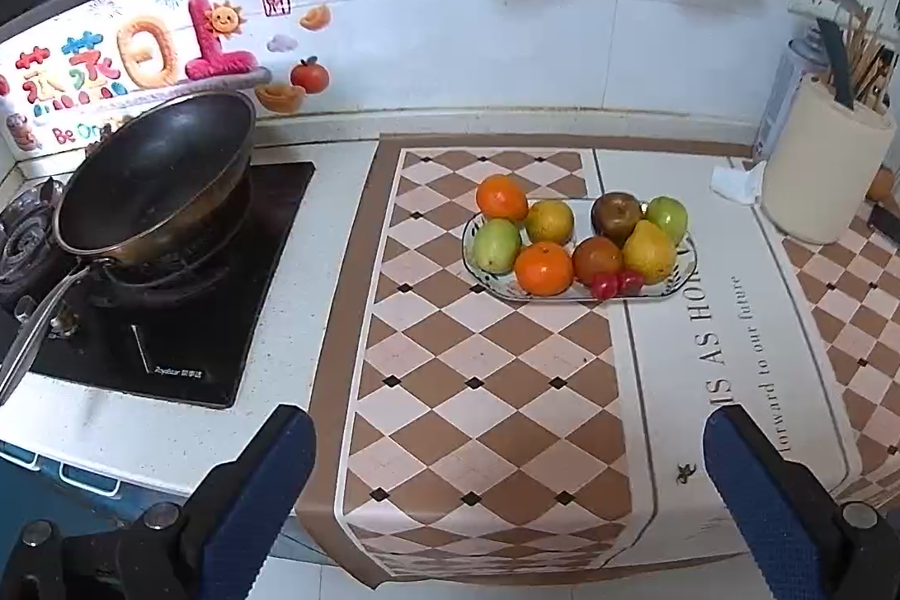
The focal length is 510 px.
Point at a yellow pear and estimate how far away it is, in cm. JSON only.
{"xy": [647, 252], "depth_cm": 53.3}
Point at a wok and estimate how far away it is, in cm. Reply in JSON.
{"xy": [148, 190], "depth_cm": 58.5}
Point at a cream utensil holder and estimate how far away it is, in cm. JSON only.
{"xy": [831, 148], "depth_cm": 52.8}
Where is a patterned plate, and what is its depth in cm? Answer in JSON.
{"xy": [505, 286], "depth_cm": 56.0}
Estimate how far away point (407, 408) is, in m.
0.474
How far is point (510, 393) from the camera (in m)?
0.489
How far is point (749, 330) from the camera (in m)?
0.538
